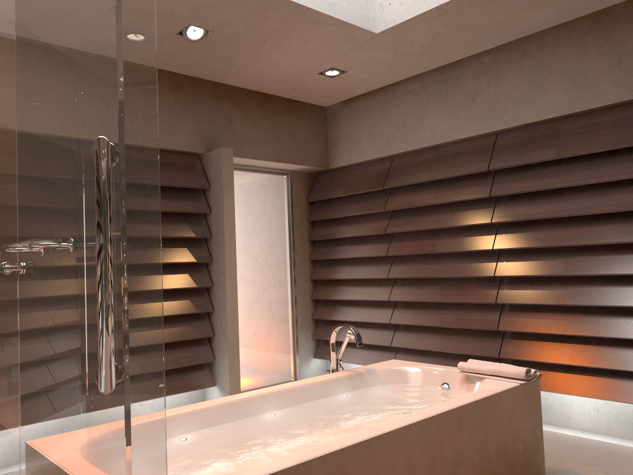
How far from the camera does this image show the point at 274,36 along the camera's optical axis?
11.1 feet

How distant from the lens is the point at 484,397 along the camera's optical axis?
2.29m

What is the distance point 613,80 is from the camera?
3372 millimetres

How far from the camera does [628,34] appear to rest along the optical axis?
3313mm

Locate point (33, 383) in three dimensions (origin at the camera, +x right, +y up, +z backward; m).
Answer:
(-0.45, -0.23, -0.88)

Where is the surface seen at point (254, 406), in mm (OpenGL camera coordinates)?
(-278, -763, -2474)

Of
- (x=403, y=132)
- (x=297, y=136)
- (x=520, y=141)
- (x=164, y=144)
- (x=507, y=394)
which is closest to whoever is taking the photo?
(x=507, y=394)

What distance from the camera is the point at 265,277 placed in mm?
5004

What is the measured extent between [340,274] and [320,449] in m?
3.34

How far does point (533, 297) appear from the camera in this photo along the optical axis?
3683 mm

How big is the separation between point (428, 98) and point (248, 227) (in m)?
1.90

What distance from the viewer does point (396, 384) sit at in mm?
2979

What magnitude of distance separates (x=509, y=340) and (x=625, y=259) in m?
0.96

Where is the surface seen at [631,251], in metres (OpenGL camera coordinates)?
(1.89, -0.08, -3.29)

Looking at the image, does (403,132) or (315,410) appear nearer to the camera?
(315,410)

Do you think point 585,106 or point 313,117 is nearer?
point 585,106

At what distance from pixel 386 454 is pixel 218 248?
2595mm

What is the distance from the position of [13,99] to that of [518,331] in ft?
11.6

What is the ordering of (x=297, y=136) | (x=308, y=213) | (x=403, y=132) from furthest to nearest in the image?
(x=308, y=213), (x=297, y=136), (x=403, y=132)

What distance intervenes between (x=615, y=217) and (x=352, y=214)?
2.17 meters

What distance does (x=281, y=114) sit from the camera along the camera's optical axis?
489 centimetres

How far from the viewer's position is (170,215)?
412 cm
